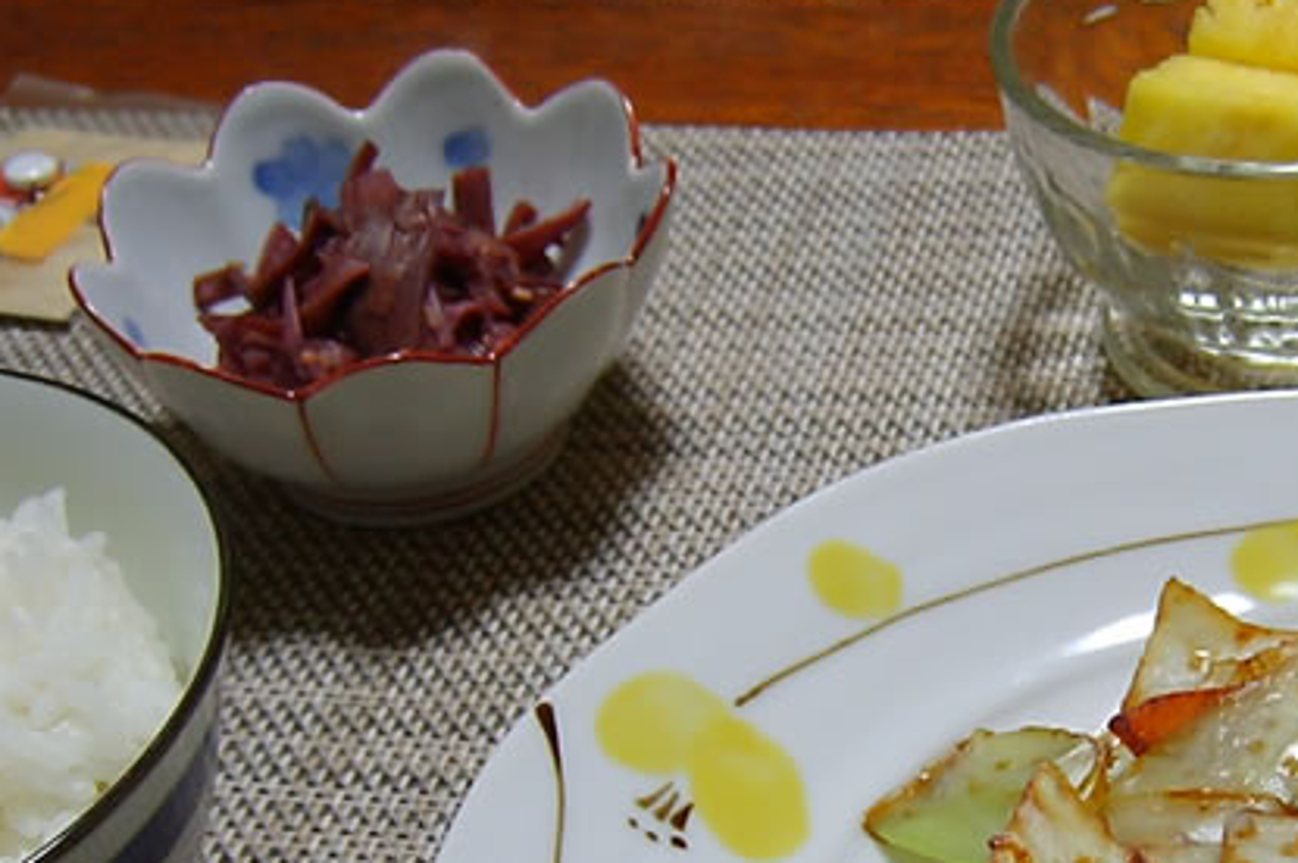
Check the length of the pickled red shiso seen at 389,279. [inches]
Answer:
2.7 in
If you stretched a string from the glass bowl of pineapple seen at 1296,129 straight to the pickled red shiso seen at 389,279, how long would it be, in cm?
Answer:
16.2 cm
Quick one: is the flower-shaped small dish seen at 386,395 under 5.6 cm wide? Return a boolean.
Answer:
false
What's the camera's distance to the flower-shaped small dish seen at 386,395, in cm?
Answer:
50.3 cm
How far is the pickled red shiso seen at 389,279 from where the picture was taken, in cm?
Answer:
53.0 cm
